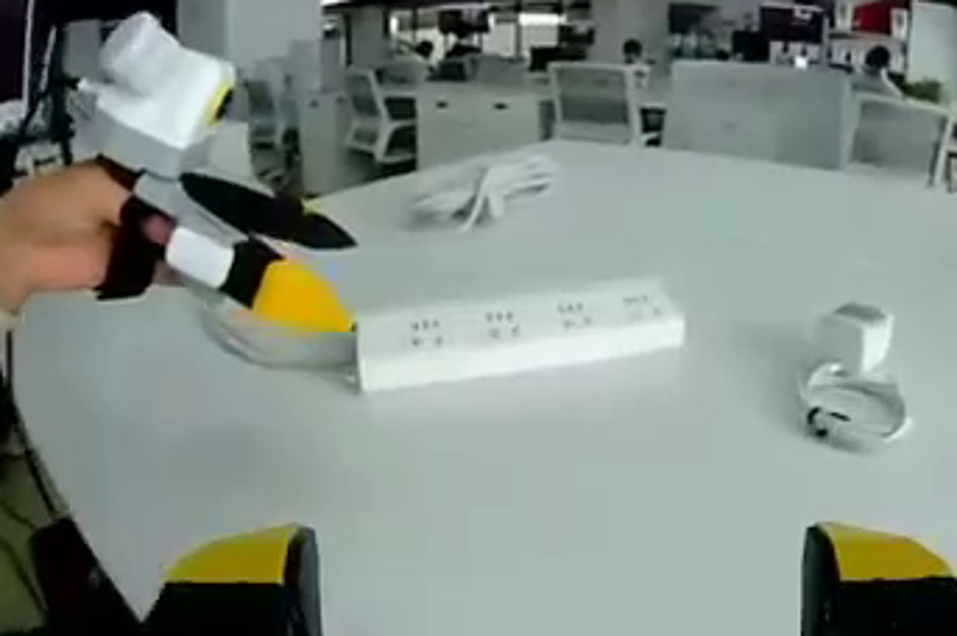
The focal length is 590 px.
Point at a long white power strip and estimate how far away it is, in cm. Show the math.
Position in the image: (464, 341)
Opposite edges: (359, 354), (679, 312)
Size in the image = sqrt((679 - 359)**2 + (354 - 312)**2) = 323 px
Real size ~ 19.9 cm
Distance = focal length * real size / size in the image = 590 * 19.9 / 323 = 36.3 cm
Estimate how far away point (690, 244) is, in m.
0.585
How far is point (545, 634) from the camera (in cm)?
17.8
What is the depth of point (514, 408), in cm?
31.2
